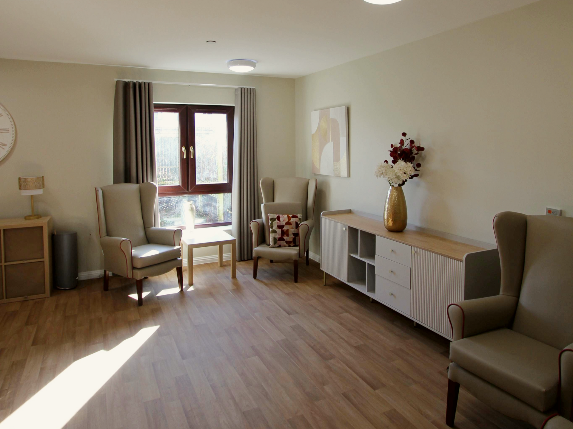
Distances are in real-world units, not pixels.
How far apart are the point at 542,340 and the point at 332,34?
2.68m

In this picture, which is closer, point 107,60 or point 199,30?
point 199,30

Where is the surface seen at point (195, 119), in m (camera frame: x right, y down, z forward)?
(-1.18, -1.23, 5.32)

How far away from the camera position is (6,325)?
354cm

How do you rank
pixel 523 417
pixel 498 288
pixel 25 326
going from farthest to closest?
pixel 25 326 > pixel 498 288 > pixel 523 417

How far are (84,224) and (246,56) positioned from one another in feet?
8.65

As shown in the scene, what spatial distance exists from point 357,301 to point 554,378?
7.40ft

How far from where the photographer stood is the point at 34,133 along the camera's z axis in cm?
446

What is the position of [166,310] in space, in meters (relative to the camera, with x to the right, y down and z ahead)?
(-1.14, 0.91, 3.90)

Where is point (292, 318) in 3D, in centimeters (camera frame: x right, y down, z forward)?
(5, 93, 367)

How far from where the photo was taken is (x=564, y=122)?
2559 mm

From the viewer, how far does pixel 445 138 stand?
3408mm

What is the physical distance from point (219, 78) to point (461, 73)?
3.09m

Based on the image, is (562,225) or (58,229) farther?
(58,229)

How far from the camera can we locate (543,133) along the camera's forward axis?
2.68m

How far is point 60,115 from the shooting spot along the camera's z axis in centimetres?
455

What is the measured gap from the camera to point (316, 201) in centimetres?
542

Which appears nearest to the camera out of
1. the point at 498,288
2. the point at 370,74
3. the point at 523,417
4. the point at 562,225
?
the point at 523,417

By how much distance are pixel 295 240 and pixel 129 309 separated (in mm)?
1950

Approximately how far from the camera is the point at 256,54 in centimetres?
418

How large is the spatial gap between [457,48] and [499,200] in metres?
1.24

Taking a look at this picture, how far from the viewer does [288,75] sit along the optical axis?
5.44 m

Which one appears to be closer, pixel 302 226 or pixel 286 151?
pixel 302 226
